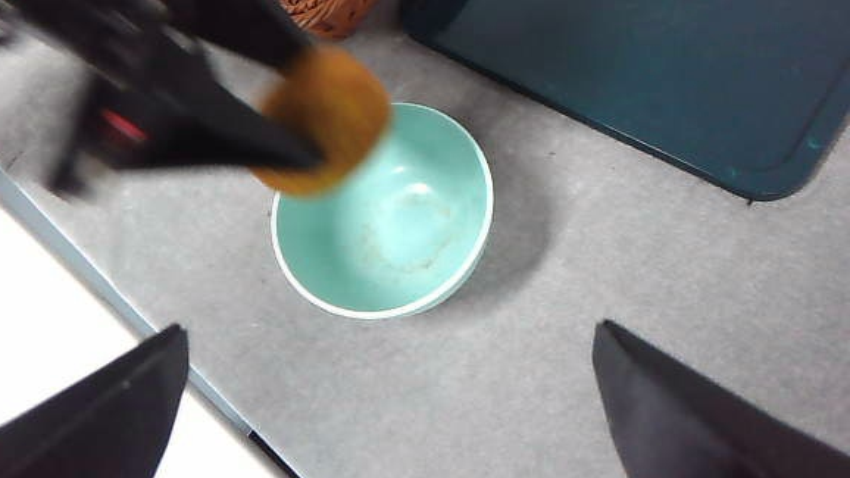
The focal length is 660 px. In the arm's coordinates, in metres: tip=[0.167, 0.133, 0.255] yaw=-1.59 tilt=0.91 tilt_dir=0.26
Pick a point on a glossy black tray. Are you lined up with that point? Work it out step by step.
Glossy black tray: at (644, 11)
Going straight down, the gripper lands at: (547, 469)
Offset right in the image ≈ 0.084 m
Offset up in the image ≈ 0.251 m
Image right, in the arm's axes = (cos(yaw), sin(yaw)) = (cos(-1.59), sin(-1.59)) = (-0.019, -1.000)
Image up, in the arm's axes = (-sin(yaw), cos(yaw)) = (1.000, -0.019)
Move = offset right * image right + offset up * image up = 0.084 * (-0.019, -1.000) + 0.251 * (1.000, -0.019) = (0.249, -0.089) m
Goal = tip + move = (0.167, 0.133) + (0.249, -0.089) = (0.416, 0.044) m
Length of the move = sqrt(0.249^2 + (-0.089)^2) = 0.264 m
Lined up (within 0.02 m)? 0.264 >= 0.02, so no
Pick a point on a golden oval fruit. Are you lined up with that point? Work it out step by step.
Golden oval fruit: at (327, 118)
Going straight down, the gripper lands at: (547, 469)
Offset right in the image ≈ -0.056 m
Offset up in the image ≈ 0.114 m
Image right, in the arm's axes = (cos(yaw), sin(yaw)) = (cos(-1.59), sin(-1.59)) = (-0.019, -1.000)
Image up, in the arm's axes = (-sin(yaw), cos(yaw)) = (1.000, -0.019)
Move = offset right * image right + offset up * image up = -0.056 * (-0.019, -1.000) + 0.114 * (1.000, -0.019) = (0.115, 0.054) m
Goal = tip + move = (0.167, 0.133) + (0.115, 0.054) = (0.282, 0.187) m
Length of the move = sqrt(0.115^2 + 0.054^2) = 0.127 m
Lined up (within 0.02 m)? 0.127 >= 0.02, so no
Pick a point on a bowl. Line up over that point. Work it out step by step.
Bowl: at (386, 215)
Going straight down, the gripper lands at: (547, 469)
Offset right in the image ≈ -0.080 m
Offset up in the image ≈ 0.140 m
Image right, in the arm's axes = (cos(yaw), sin(yaw)) = (cos(-1.59), sin(-1.59)) = (-0.019, -1.000)
Image up, in the arm's axes = (-sin(yaw), cos(yaw)) = (1.000, -0.019)
Move = offset right * image right + offset up * image up = -0.080 * (-0.019, -1.000) + 0.140 * (1.000, -0.019) = (0.142, 0.077) m
Goal = tip + move = (0.167, 0.133) + (0.142, 0.077) = (0.309, 0.210) m
Length of the move = sqrt(0.142^2 + 0.077^2) = 0.162 m
Already lined up (within 0.02 m)? 0.162 >= 0.02, so no
